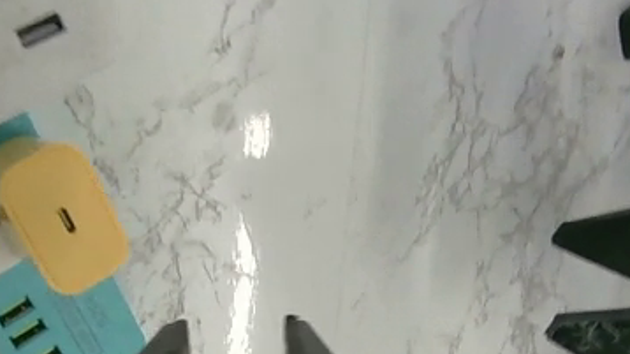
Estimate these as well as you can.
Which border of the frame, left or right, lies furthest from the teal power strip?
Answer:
Right.
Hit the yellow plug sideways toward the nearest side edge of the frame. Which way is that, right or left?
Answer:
Left.
